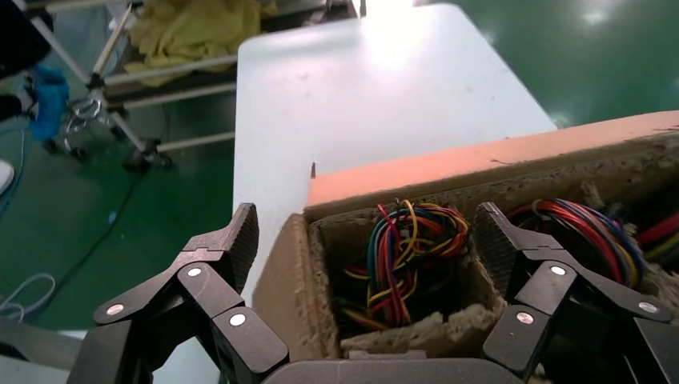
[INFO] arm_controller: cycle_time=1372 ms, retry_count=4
Q: What's the camera-distance offset of pixel 141,44 beyond the point at 408,247, in centimetres? Answer in JSON.
A: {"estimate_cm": 112.5}
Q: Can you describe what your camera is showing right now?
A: I see my two black gripper fingers over a worn cardboard box with compartments that hold bundles of multicoloured wires. A white tabletop extends behind it, above a shiny green floor. At the upper left there is a rack on casters with yellow cloth on it.
Q: What's the range from the camera to pixel 572,215, in centimetres? Answer in JSON.
A: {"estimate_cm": 21.0}
Q: How long would a straight line from pixel 566,330 to the point at 408,247 be, in centimetres? Answer in JSON.
A: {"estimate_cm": 12.3}
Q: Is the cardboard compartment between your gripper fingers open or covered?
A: It is open at the top, so the contents can be seen.
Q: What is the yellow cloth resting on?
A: The yellow cloth is resting on the wheeled rack at the upper left.
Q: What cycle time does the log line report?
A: The log line reports a cycle time of 1372 ms.
Q: What's the straight distance from pixel 572,215 over to pixel 443,171, in centimetres? Answer in JSON.
A: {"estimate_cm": 8.1}
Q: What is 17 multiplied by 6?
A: 17 multiplied by 6 is 102.
